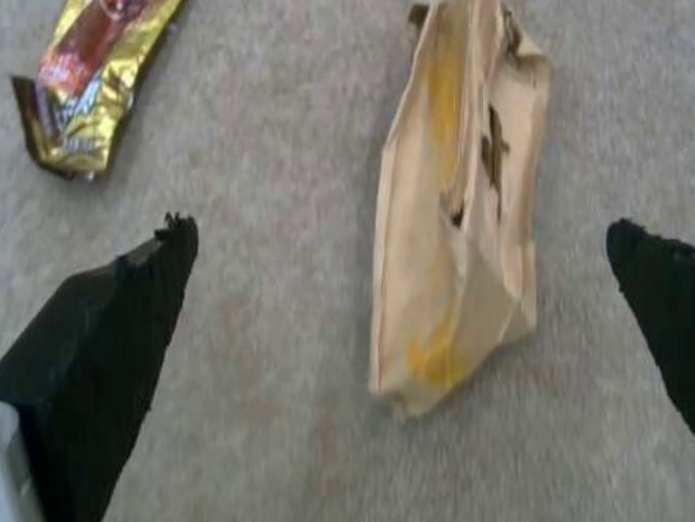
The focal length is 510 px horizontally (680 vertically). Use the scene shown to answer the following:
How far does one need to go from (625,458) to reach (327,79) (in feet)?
0.76

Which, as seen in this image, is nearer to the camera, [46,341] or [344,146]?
[46,341]

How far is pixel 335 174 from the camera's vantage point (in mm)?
300

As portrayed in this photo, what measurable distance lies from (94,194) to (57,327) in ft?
0.79

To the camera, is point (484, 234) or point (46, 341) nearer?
point (46, 341)

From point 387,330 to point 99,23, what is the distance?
241mm

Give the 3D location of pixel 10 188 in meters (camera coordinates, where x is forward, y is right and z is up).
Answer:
(0.301, -0.195, 0.032)

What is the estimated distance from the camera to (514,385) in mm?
254

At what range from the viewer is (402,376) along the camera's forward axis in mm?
231

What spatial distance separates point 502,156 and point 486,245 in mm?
54

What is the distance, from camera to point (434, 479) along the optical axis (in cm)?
24.0

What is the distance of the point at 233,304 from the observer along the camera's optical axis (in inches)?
10.76

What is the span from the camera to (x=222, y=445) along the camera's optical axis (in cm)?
24.8

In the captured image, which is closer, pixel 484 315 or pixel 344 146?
pixel 484 315

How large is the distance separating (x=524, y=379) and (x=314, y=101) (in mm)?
174

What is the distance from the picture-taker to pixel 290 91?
32.2cm

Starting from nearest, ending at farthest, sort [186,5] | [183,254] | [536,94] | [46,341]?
[46,341], [183,254], [536,94], [186,5]

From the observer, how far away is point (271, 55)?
1.091 ft

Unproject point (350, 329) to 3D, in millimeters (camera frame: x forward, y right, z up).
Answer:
(267, 2, -27)

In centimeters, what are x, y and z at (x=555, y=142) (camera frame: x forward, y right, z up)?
(30.3, 12.7, 5.4)

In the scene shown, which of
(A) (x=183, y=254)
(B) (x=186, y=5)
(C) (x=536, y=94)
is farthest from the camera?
(B) (x=186, y=5)

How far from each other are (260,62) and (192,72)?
44 millimetres

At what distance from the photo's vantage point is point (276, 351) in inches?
10.38
